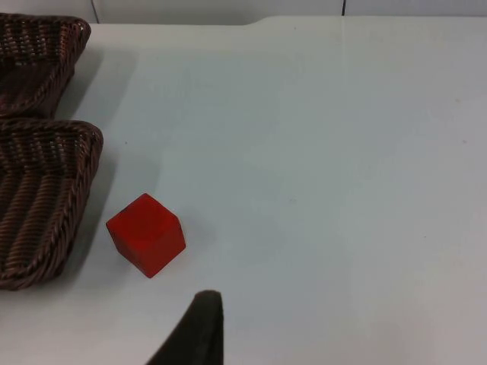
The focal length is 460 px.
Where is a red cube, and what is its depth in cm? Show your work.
Pixel: (146, 232)
Edges: (125, 208), (170, 260)
Apparent size = √((170 − 125)² + (260 − 208)²) = 69 px
Physical size ≈ 6.5 cm
Depth = focal length × physical size / apparent size = 460 × 6.5 / 69 = 43.3 cm
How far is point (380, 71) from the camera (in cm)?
62.9
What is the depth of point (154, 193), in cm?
50.7
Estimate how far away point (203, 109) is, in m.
0.59
